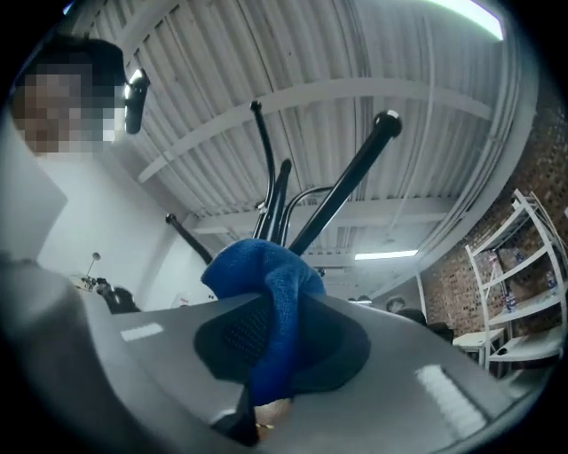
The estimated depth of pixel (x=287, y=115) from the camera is 1.2 m.
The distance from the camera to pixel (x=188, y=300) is 2.5 m.
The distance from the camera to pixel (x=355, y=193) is 1.8 m.
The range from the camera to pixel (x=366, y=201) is 1.9 m.
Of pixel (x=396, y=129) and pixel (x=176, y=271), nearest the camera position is pixel (x=396, y=129).
